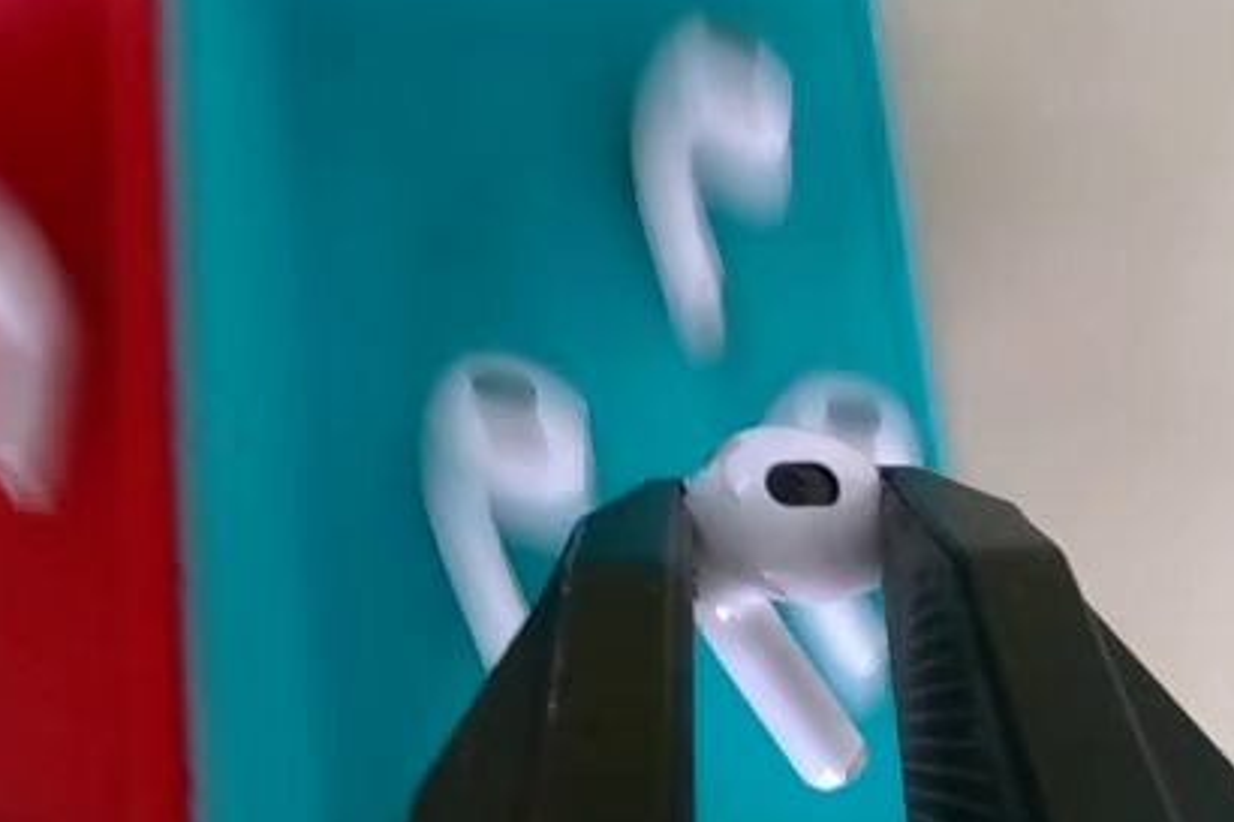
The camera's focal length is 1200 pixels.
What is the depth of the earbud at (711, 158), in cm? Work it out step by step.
Actual size ≈ 4.6 cm
Endpoints: (711, 25), (711, 353)
Size in pixels = 353 - 25 = 328 px
Depth = focal length × actual size / size in pixels = 1200 × 4.6 / 328 = 16.8 cm
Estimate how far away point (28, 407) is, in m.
0.15
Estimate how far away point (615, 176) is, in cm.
17.0
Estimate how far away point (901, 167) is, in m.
0.17
